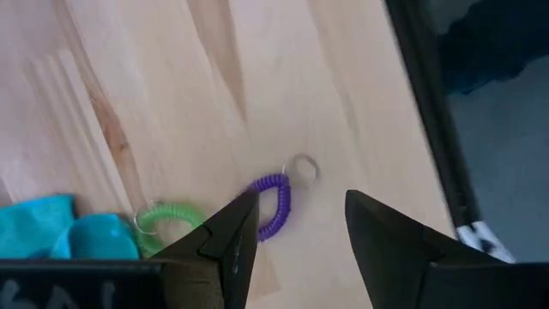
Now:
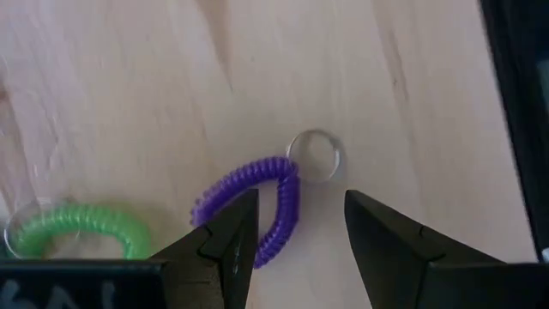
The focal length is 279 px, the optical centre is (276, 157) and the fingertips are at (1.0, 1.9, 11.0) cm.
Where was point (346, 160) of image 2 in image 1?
[321, 173]
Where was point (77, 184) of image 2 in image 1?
[167, 191]
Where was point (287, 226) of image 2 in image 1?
[284, 214]
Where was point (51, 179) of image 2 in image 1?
[153, 189]
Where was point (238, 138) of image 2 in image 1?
[252, 162]
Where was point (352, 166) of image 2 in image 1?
[325, 176]
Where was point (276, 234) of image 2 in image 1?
[278, 219]
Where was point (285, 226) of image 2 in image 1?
[283, 214]
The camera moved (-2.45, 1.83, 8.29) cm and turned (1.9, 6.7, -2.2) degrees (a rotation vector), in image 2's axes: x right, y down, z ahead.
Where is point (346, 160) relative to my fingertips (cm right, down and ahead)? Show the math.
In image 1: (321, 173)
Lens distortion: small
Without the rotation = (321, 173) rotated by (-1.9, -6.7, 2.2) degrees = (287, 183)
Parallax in x = 287 - 346 = -59 px
Pixels from centre = 287 - 276 = 11 px
Depth = (focal length × move right - pixels from centre × move ahead) / parallax = (279 × (-2.45) - 11 × 8.29) / (-59) = (-683.55 - 91.19) / (-59) = -774.74 / (-59) = 13.1 cm
Right of the camera = (x - centre x) × depth / focal length = (346 - 276) × 13.1 / 279 = 3.3 cm
Down from the camera = (y - centre y) × depth / focal length = (160 - 157) × 13.1 / 279 = 0.1 cm
From the fingertips = (right, down, depth) - fingertips = (3.3, 0.1, 13.1) - (1.0, 1.9, 11.0) = (2.3, -1.8, 2.1) cm
Between the fingers? no
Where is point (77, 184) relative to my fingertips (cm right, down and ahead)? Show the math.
In image 1: (167, 191)
Lens distortion: small
Without the rotation = (167, 191) rotated by (-1.9, -6.7, 2.2) degrees = (125, 197)
Parallax in x = 125 - 77 = 48 px
Pixels from centre = 125 - 276 = -151 px
Depth = (focal length × move right - pixels from centre × move ahead) / parallax = (279 × (-2.45) - (-151) × 8.29) / 48 = (-683.55 - (-1251.79)) / 48 = 568.24 / 48 = 11.8 cm
Right of the camera = (x - centre x) × depth / focal length = (77 - 276) × 11.8 / 279 = -8.4 cm
Down from the camera = (y - centre y) × depth / focal length = (184 - 157) × 11.8 / 279 = 1.1 cm
From the fingertips = (right, down, depth) - fingertips = (-8.4, 1.1, 11.8) - (1.0, 1.9, 11.0) = (-9.4, -0.8, 0.8) cm
Between the fingers? no
